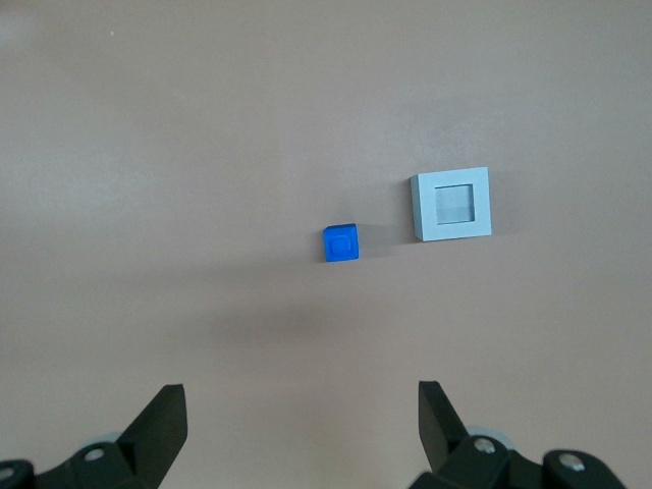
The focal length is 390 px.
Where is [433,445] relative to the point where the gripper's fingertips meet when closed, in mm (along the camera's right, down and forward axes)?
(43, 11, -30)

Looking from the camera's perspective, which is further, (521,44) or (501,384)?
(501,384)

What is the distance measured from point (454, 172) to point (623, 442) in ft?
1.714

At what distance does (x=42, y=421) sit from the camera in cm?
69.7

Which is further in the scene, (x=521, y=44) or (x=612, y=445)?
(x=612, y=445)

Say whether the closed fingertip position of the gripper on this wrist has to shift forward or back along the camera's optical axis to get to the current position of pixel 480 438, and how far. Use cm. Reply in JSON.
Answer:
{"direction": "back", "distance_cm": 5.8}

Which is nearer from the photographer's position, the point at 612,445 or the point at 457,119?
the point at 457,119

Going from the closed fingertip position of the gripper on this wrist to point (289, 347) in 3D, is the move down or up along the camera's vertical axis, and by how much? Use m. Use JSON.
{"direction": "down", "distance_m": 0.116}

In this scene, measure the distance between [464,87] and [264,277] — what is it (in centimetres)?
42.1

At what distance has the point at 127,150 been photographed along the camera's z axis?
62.5cm

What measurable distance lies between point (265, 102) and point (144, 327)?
42.2 centimetres

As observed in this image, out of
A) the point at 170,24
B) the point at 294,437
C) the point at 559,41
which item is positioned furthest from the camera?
the point at 294,437

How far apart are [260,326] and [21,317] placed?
42.3 centimetres

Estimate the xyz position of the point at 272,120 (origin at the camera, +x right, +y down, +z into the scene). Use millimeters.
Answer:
(-89, -192, 603)

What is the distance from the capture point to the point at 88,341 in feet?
2.202

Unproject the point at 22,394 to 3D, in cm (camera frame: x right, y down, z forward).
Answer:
(-54.9, 26.7, 69.4)

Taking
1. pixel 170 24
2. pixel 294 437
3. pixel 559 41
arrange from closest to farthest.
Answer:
pixel 559 41
pixel 170 24
pixel 294 437

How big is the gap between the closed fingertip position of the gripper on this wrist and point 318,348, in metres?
0.500

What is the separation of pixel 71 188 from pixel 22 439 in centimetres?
46.8

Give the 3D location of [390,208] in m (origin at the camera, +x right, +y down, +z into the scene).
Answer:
(0.093, -0.057, 0.605)

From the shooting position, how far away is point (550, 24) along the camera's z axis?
556mm

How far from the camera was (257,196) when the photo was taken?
2.032ft

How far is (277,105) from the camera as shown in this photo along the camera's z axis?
0.599 meters

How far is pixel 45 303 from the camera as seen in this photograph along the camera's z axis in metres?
0.670

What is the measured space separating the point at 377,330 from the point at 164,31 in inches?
22.55

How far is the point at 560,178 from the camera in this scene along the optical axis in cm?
57.9

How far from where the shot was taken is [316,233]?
2.032ft
